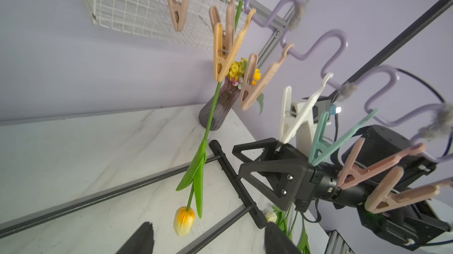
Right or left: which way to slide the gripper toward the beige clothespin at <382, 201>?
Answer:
Right
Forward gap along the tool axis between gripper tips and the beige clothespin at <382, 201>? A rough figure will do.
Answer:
0.10 meters
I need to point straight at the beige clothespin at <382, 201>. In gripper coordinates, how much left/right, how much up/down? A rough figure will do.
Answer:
0.23 meters right; 0.09 meters down
